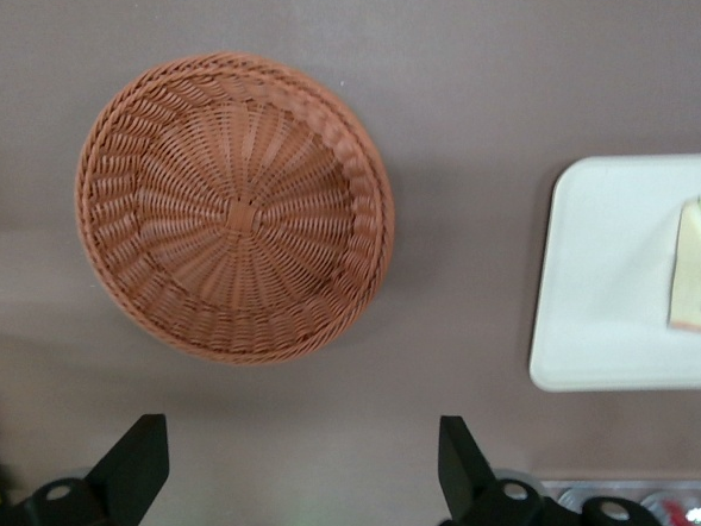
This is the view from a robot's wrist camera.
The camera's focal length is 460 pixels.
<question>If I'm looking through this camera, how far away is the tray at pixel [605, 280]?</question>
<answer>approximately 50.3 cm</answer>
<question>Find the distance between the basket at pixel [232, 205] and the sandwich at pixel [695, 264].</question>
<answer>approximately 49.1 cm</answer>
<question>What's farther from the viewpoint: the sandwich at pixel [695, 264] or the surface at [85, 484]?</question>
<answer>the sandwich at pixel [695, 264]</answer>
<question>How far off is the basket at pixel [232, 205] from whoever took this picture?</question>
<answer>approximately 45.9 cm</answer>
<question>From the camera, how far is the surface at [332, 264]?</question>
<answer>approximately 47.8 cm</answer>
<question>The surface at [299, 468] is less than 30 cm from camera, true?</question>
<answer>no</answer>
